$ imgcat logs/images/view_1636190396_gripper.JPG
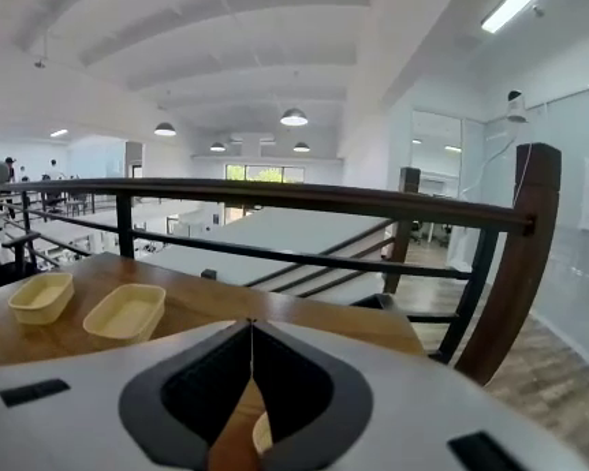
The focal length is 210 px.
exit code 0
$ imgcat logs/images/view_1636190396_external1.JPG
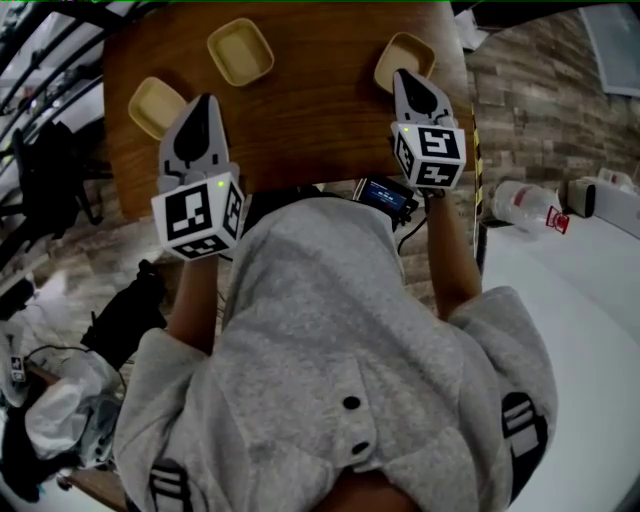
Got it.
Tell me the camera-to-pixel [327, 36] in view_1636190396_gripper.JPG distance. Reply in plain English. From where the picture was taken, pixel [327, 36] in view_1636190396_gripper.JPG is about 2.80 metres away.
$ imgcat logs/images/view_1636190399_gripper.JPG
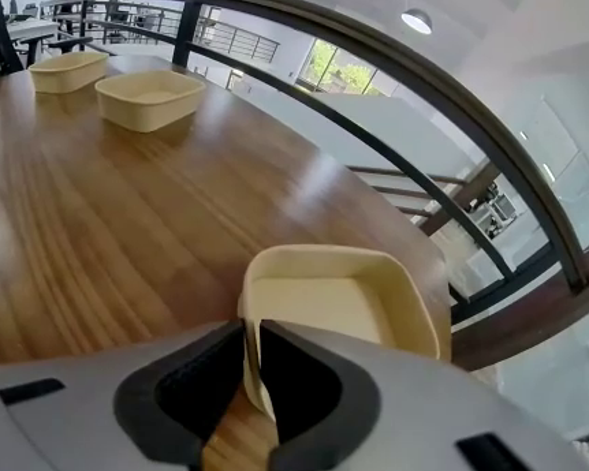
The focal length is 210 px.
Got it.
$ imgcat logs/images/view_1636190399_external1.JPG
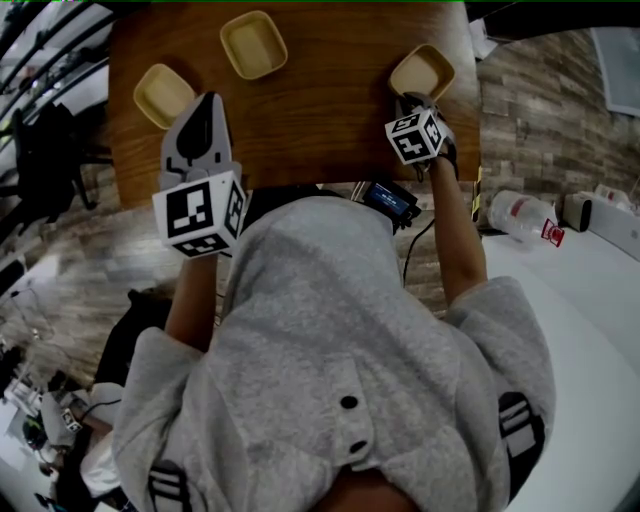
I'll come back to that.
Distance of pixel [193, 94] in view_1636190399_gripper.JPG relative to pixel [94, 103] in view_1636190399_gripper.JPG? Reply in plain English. Taking depth into account, pixel [94, 103] in view_1636190399_gripper.JPG and pixel [193, 94] in view_1636190399_gripper.JPG are 0.16 metres apart.
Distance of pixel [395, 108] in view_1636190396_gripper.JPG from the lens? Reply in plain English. Pixel [395, 108] in view_1636190396_gripper.JPG has a depth from the camera of 2.73 metres.
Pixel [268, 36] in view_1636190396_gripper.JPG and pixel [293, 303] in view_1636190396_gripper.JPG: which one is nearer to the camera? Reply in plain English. The nearer to the camera, of pixel [268, 36] in view_1636190396_gripper.JPG and pixel [293, 303] in view_1636190396_gripper.JPG, is pixel [293, 303] in view_1636190396_gripper.JPG.
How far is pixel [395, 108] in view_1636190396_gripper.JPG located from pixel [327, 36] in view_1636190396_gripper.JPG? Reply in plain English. distance from pixel [395, 108] in view_1636190396_gripper.JPG to pixel [327, 36] in view_1636190396_gripper.JPG is roughly 1.83 metres
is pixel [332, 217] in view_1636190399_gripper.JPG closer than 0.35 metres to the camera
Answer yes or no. yes
